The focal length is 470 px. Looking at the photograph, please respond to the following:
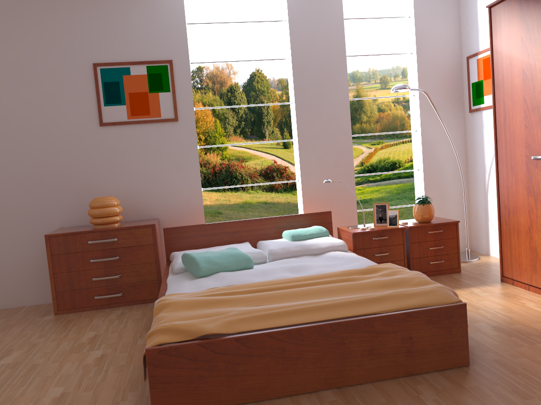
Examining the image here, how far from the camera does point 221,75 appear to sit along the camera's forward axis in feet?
20.0

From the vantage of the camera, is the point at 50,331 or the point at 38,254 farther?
the point at 38,254

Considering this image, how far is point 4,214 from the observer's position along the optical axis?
3824 millimetres

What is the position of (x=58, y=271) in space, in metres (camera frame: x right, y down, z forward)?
(-1.60, 0.52, 3.54)

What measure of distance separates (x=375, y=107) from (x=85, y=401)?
16.9ft

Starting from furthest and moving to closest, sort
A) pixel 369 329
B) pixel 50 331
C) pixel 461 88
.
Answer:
pixel 461 88 > pixel 50 331 > pixel 369 329

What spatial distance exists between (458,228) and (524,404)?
2.12 meters

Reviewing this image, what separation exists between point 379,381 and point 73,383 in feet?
4.87

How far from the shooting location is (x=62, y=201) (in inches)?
153

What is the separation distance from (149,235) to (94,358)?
118 cm

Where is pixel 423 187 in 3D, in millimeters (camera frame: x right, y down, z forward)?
(1459, -139, 4469)

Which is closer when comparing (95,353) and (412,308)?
(412,308)

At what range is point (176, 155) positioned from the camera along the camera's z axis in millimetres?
4033

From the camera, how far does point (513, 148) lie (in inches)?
126

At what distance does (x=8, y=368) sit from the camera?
2.59 m

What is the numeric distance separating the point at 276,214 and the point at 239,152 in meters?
0.97

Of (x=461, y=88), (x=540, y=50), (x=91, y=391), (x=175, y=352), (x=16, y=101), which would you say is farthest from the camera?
(x=461, y=88)

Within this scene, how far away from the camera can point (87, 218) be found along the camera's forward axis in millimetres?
3938

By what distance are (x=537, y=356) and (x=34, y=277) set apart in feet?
11.9

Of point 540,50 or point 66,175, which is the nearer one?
point 540,50

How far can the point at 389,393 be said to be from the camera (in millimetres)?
1967

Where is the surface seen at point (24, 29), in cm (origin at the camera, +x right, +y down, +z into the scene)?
(-198, -139, 377)

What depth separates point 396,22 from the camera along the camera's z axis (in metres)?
6.10
